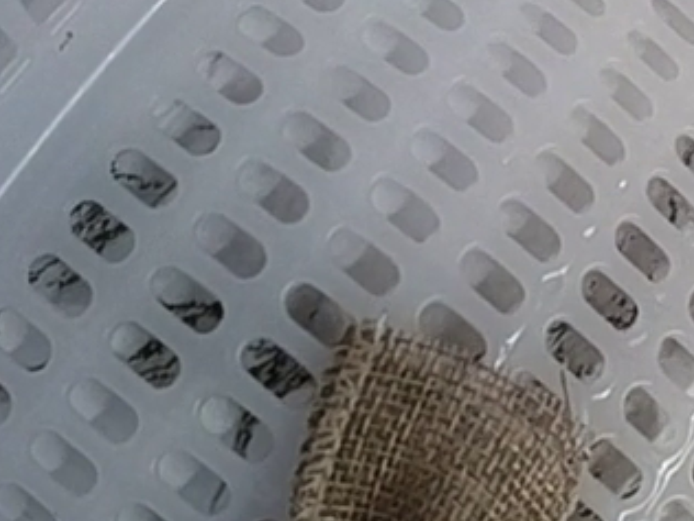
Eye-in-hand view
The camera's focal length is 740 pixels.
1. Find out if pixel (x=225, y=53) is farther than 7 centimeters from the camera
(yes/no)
yes
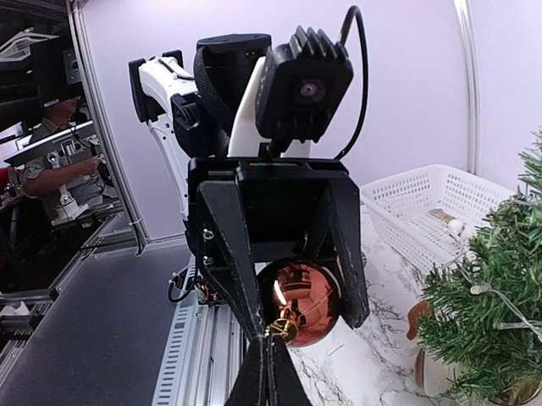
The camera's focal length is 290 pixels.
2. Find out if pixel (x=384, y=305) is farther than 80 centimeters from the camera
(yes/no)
no
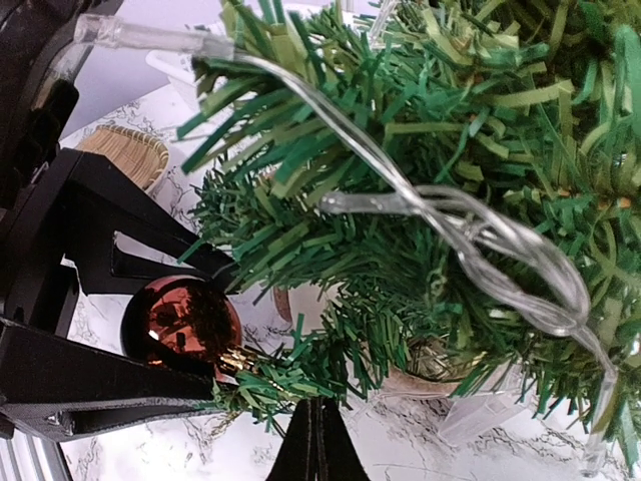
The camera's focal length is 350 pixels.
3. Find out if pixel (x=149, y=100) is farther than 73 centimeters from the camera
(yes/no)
no
